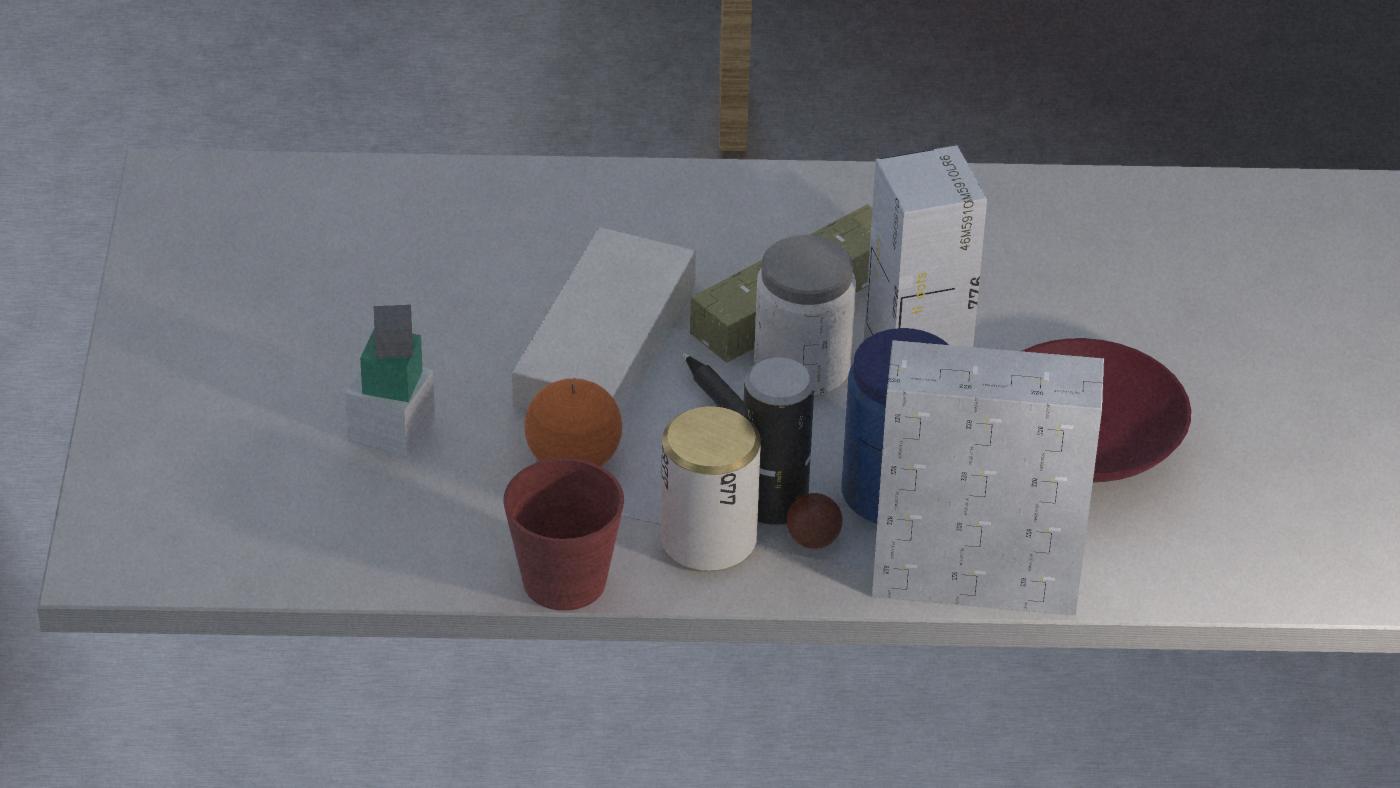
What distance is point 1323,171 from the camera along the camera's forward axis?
3115 millimetres

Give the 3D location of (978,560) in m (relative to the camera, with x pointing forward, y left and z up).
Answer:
(2.681, -0.208, -0.124)

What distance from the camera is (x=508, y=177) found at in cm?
308.8

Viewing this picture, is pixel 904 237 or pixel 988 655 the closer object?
pixel 904 237

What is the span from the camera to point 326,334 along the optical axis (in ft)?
9.62

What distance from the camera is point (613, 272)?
2.94m

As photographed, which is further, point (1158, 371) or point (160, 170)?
point (160, 170)

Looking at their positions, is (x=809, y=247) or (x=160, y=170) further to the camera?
(x=160, y=170)

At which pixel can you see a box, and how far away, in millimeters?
(986, 476), 2623 millimeters

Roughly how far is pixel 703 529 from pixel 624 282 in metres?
0.30

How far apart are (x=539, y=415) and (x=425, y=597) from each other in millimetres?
173

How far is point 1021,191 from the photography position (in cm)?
308.7

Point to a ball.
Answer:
[814,520]

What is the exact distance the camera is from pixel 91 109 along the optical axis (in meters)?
4.50

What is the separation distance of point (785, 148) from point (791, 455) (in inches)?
70.34

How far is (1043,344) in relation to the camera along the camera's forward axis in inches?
113.36

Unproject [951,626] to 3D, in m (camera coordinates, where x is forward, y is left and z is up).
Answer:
(2.708, -0.190, -0.176)

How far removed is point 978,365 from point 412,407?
474 millimetres

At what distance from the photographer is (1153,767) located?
146.40 inches
